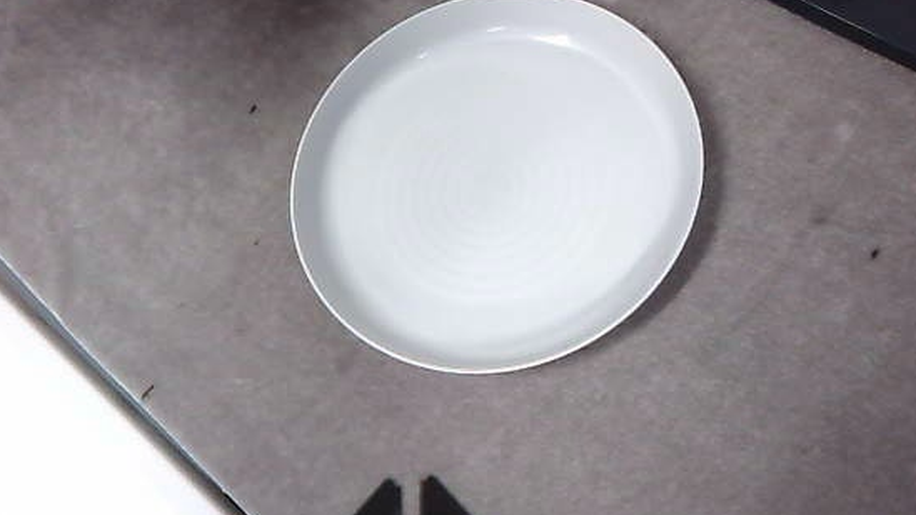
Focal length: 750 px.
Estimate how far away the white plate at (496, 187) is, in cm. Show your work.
Real size ≈ 18.6 cm
Edge pixels: (349, 328), (642, 35)
Apparent size = √((642 − 349)² + (328 − 35)²) = 414 px
Depth = focal length × real size ÷ apparent size = 750 × 18.6 ÷ 414 = 33.7 cm
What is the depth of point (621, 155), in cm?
33.8
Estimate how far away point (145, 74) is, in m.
0.432
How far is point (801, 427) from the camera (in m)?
0.294
